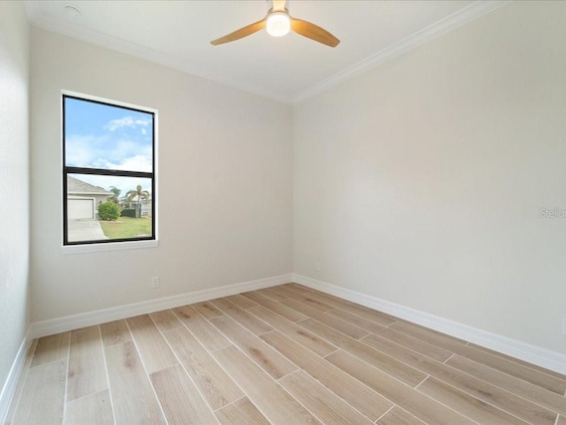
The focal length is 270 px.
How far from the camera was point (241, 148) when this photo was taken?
370 centimetres

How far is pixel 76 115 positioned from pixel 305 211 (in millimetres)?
3028

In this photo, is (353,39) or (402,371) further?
(353,39)

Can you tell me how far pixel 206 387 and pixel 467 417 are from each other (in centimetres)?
158

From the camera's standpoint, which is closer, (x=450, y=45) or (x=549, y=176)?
(x=549, y=176)

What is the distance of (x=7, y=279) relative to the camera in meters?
1.55

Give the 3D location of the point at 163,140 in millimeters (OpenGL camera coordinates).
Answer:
(-1388, 826, -3008)

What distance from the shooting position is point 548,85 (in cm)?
210

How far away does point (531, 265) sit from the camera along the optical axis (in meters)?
2.18

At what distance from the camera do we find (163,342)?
230 centimetres

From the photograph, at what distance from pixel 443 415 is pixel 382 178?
2216mm

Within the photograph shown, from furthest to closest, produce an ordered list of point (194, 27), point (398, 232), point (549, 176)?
point (398, 232), point (194, 27), point (549, 176)

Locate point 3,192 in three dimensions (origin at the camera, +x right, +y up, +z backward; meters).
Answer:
(-1.66, 0.12, -1.50)

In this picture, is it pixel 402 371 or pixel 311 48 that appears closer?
pixel 402 371

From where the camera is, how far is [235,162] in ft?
11.9

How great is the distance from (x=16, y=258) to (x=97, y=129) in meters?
1.53

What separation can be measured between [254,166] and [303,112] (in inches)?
46.6

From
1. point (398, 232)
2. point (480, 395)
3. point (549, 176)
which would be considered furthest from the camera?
point (398, 232)

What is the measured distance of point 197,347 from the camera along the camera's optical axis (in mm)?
2235

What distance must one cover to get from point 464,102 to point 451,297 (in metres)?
1.82

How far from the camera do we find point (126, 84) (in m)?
2.78

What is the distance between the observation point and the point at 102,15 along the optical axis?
7.65 ft

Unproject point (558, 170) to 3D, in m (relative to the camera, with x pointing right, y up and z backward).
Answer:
(2.04, 0.31, -2.07)
